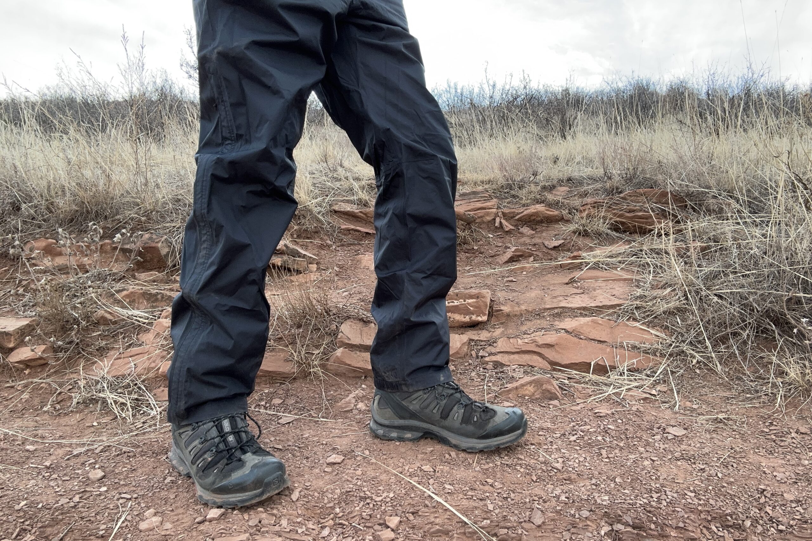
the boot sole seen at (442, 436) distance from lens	44.3 in.
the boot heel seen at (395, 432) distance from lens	45.3 in.
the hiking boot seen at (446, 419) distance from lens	44.0 in.
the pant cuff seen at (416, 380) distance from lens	44.4 in.
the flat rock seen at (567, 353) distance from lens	56.3 in.
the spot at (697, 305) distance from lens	58.1 in.
